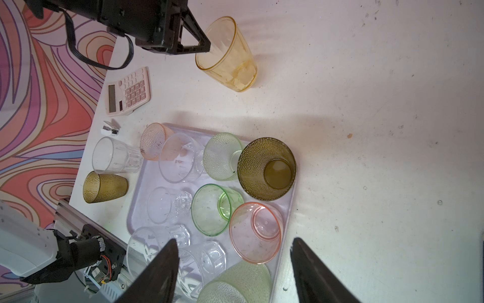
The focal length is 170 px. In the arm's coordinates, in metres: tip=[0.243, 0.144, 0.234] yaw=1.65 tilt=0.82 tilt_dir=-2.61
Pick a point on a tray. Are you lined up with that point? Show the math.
Tray: at (137, 199)
Going straight down, the gripper lands at: (285, 213)
Offset right in the image ≈ -0.372 m
Offset up in the image ≈ 0.019 m
Image right, in the arm's axes = (cos(yaw), sin(yaw)) = (cos(1.65), sin(1.65)) = (-0.079, 0.997)
Image up, in the arm's axes = (-sin(yaw), cos(yaw)) = (-0.997, -0.079)
Move = offset right × image right + offset up × image up = -0.372 × (-0.079, 0.997) + 0.019 × (-0.997, -0.079) = (0.010, -0.372) m
Goal = tip + move = (0.243, 0.144) + (0.010, -0.372) = (0.253, -0.228) m
Distance to move = √(0.010² + (-0.372)²) = 0.372 m
Lined up (within 0.02 m)? 0.372 ≥ 0.02, so no
